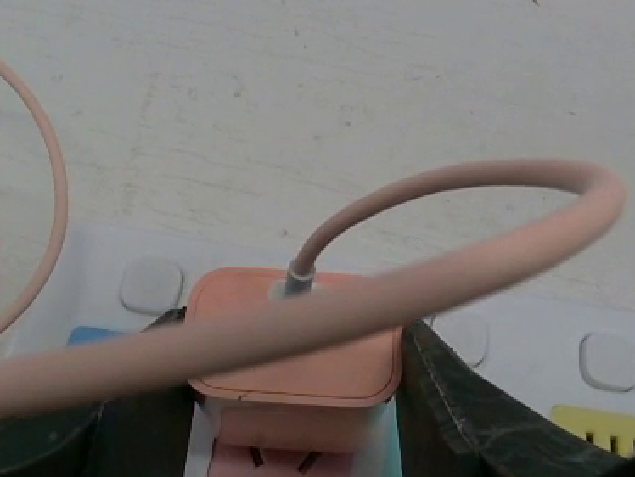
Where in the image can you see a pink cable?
(471,260)

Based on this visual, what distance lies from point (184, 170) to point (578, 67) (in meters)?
0.156

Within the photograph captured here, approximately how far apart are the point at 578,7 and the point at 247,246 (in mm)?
174

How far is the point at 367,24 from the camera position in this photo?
0.261 metres

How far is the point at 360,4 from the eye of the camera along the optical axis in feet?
0.873

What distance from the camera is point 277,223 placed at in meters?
0.216

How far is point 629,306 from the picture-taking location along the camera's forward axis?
0.210 meters

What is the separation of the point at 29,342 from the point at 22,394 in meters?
0.133

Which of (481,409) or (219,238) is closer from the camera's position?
(481,409)

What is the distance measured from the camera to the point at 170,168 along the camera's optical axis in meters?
0.223

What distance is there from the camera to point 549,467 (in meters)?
0.066

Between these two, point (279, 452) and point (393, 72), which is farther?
point (393, 72)

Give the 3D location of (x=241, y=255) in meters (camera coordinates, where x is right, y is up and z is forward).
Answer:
(-0.023, -0.005, 0.209)

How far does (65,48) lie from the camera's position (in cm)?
24.5

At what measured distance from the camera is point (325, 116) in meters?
0.238

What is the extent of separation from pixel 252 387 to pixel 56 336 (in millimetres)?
92

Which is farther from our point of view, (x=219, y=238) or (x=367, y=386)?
(x=219, y=238)

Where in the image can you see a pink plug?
(297, 353)

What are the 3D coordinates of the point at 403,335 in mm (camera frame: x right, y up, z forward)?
(17, -19, 131)
